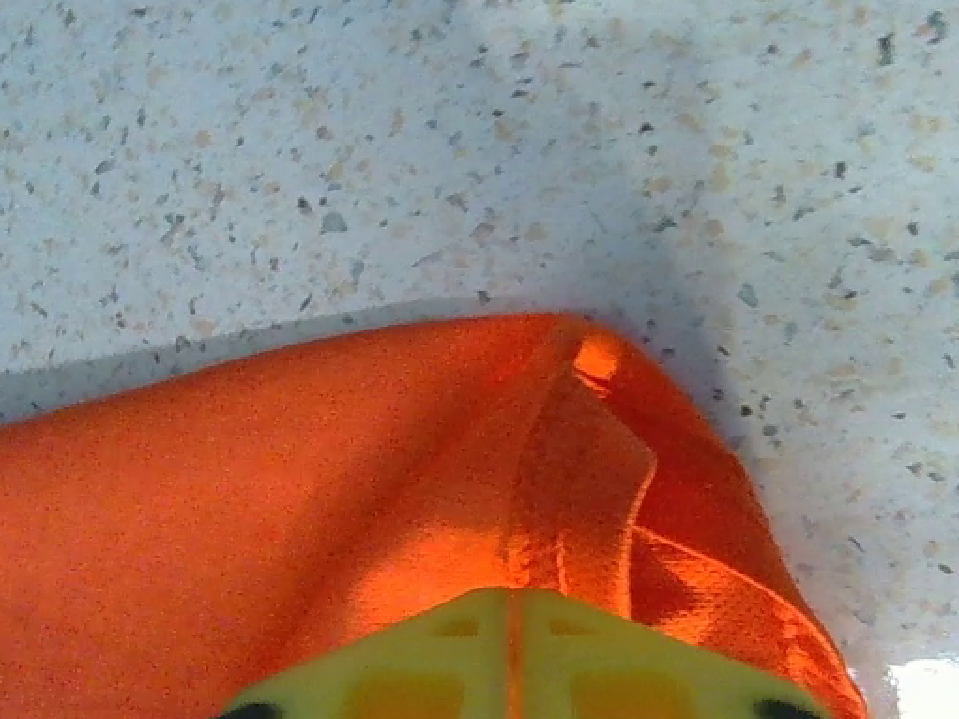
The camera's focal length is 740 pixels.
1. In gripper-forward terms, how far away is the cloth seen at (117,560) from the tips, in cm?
4.7 cm
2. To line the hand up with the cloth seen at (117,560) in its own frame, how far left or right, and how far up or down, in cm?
8.1 cm left, 3.3 cm down
